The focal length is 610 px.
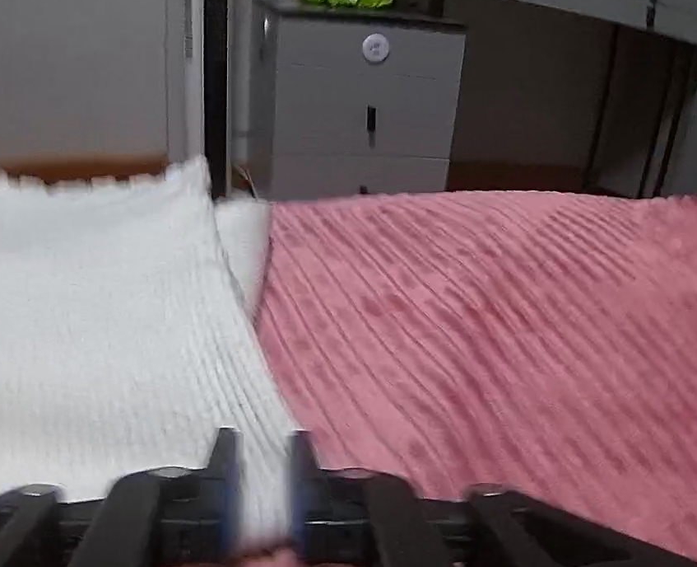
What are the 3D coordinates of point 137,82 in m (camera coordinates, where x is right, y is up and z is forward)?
(-0.548, 0.540, 1.510)

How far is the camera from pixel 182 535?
3.43 inches

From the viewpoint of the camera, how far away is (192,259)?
227mm

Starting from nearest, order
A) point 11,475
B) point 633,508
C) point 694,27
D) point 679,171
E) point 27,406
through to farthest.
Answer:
point 11,475 < point 27,406 < point 633,508 < point 694,27 < point 679,171

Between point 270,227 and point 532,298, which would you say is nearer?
point 532,298

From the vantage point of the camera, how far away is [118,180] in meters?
1.611

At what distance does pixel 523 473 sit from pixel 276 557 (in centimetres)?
9.6

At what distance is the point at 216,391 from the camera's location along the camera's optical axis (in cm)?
16.7

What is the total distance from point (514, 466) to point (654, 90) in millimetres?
1813

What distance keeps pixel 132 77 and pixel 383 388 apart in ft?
4.969

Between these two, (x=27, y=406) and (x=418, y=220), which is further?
(x=418, y=220)

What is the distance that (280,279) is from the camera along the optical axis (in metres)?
0.292

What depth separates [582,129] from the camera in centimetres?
186.7

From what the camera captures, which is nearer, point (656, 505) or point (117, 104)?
point (656, 505)

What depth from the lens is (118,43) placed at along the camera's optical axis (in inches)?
56.62

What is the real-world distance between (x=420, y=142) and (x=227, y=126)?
435 mm

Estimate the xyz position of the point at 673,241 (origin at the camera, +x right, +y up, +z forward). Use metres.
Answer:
(0.229, 0.030, 0.388)

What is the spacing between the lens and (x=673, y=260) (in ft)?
1.183

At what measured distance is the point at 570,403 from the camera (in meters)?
0.234

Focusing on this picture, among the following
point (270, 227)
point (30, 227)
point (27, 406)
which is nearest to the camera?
point (27, 406)

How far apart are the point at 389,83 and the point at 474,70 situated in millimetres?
573

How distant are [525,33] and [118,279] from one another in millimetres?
1708

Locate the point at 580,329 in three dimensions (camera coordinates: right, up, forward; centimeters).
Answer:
(11.1, -2.1, 27.9)
